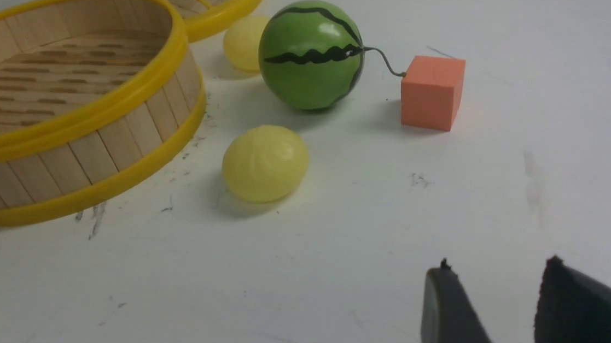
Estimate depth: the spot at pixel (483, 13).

45.1 cm

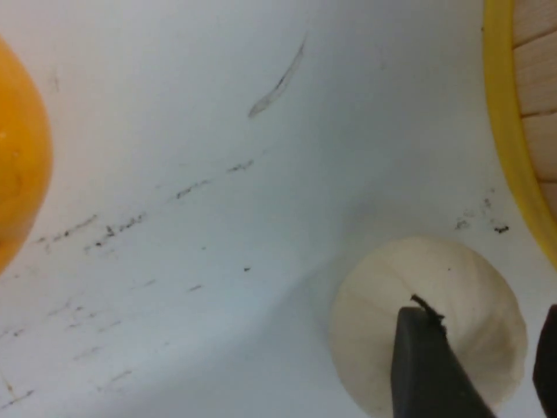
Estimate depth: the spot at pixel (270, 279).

15.4 cm

